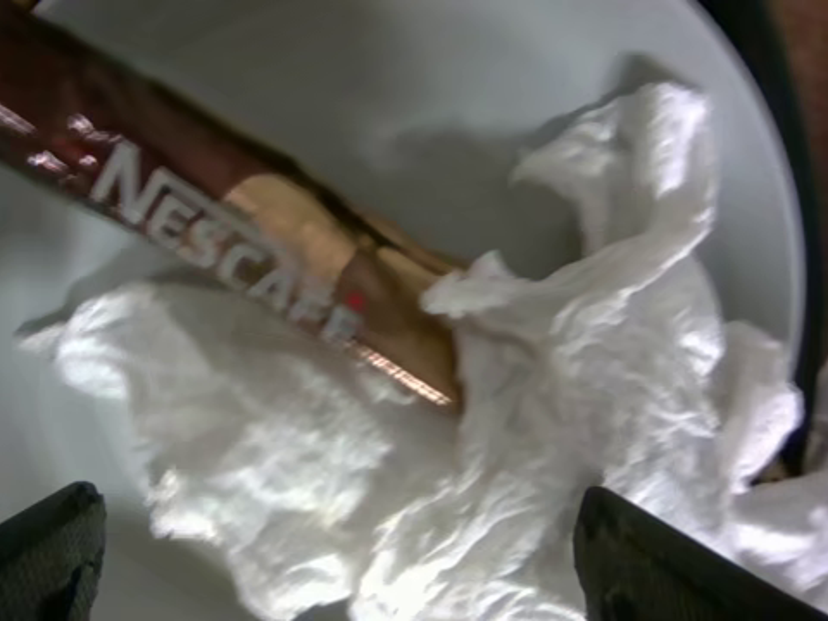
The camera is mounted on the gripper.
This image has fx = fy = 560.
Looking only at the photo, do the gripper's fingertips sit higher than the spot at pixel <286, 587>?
yes
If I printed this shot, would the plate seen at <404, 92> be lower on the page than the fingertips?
no
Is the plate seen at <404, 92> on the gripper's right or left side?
right
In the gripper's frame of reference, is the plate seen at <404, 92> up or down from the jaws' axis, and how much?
up by 6.3 cm
